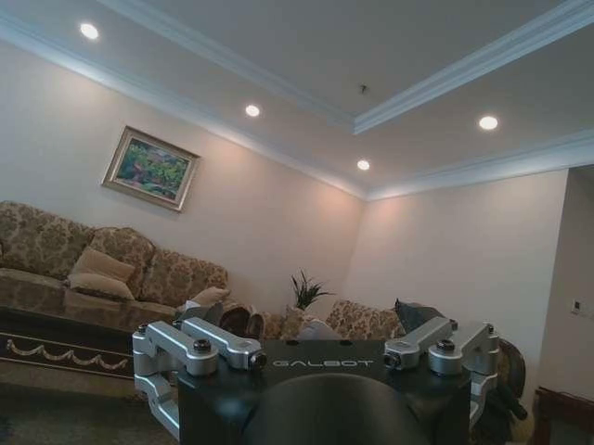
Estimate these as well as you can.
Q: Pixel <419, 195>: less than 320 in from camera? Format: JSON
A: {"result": true}
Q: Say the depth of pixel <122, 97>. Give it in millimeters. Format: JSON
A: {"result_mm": 3665}
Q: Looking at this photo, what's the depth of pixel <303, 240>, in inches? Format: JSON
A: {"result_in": 175.5}
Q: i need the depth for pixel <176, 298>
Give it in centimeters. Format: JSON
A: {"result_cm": 340.2}
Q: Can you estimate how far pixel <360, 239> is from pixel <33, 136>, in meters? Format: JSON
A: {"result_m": 3.706}
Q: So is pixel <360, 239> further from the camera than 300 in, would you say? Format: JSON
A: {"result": false}
